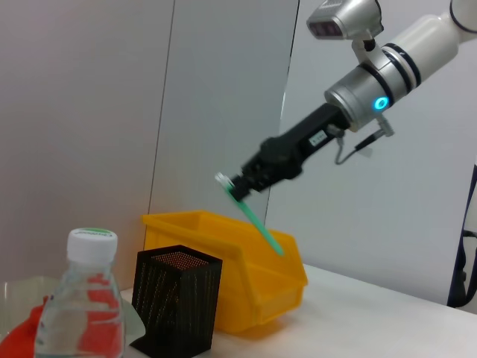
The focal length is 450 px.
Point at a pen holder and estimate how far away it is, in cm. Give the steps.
Location: (177, 277)
Endpoints: (133, 297), (216, 307)
Size in pixels = sqrt((216 - 133)^2 + (307 - 297)^2) = 84 px
Actual size ≈ 9.6 cm
Distance = focal length * actual size / size in pixels = 450 * 9.6 / 84 = 51.4 cm
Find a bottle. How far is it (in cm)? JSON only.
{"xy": [82, 322], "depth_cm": 30.4}
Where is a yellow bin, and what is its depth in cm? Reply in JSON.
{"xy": [262, 283], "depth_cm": 69.5}
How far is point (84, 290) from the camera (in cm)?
30.6
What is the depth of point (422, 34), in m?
0.51
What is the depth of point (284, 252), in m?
0.68
